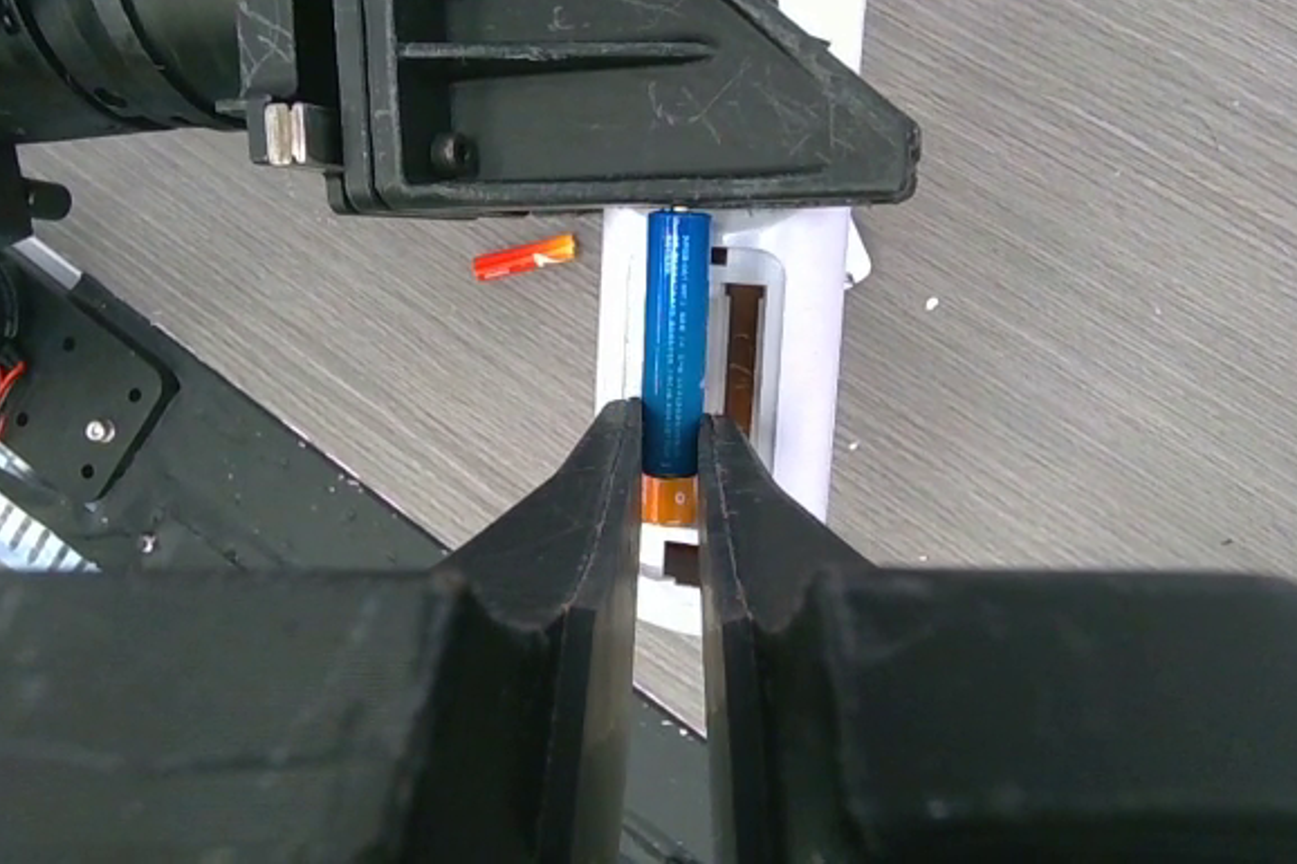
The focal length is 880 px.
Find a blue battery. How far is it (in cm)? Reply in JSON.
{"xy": [678, 236], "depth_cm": 13.9}
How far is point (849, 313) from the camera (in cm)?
33.9
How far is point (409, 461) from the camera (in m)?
0.364
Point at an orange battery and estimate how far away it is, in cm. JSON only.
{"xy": [550, 252], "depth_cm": 34.7}
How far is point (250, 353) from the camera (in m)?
0.377
